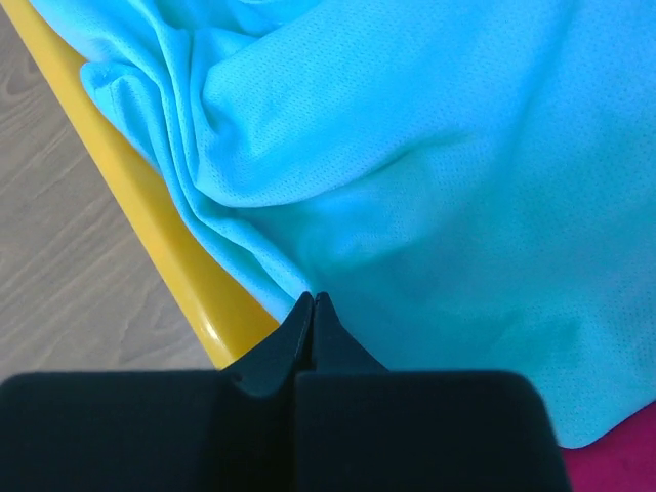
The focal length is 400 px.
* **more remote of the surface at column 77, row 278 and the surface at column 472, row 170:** The surface at column 77, row 278.
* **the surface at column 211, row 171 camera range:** 14.5cm.
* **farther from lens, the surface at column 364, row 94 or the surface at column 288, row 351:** The surface at column 364, row 94.
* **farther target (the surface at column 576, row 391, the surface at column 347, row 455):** The surface at column 576, row 391.
